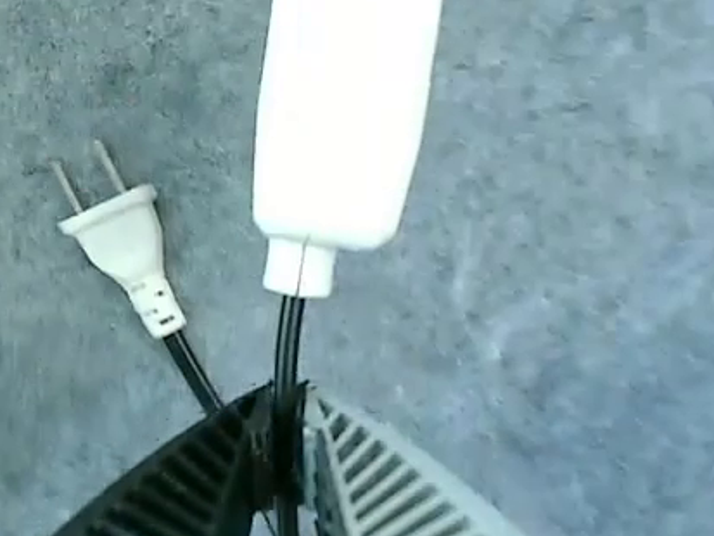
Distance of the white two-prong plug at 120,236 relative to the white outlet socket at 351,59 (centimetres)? 9.8
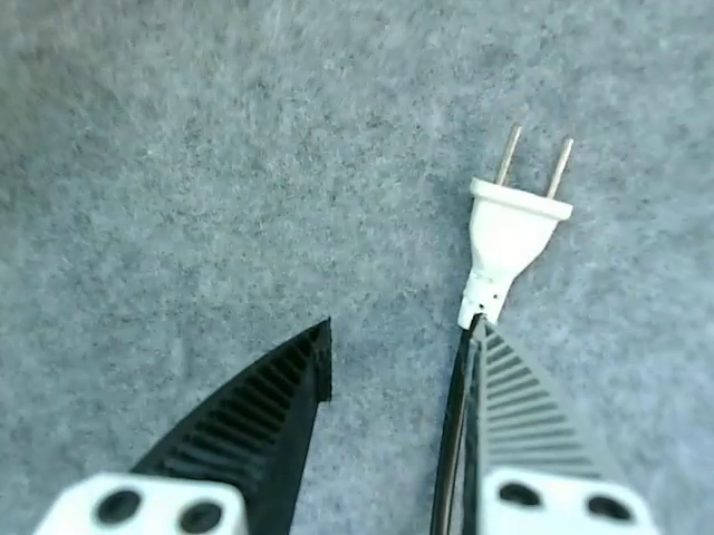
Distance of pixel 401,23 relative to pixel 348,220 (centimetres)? 5.3
